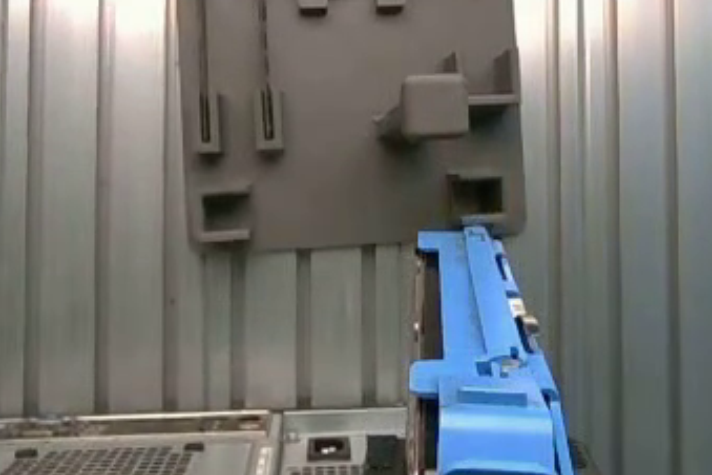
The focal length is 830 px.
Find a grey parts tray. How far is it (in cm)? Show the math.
Pixel: (347, 57)
Edges: (182, 75), (516, 60)
Size in the image = √((516 - 182)² + (75 - 60)²) = 334 px
True size ≈ 20.0 cm
Distance from the camera = focal length · true size / size in the image = 830 · 20.0 / 334 = 49.7 cm
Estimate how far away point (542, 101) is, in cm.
54.0
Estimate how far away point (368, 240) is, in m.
0.512
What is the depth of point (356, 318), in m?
0.515
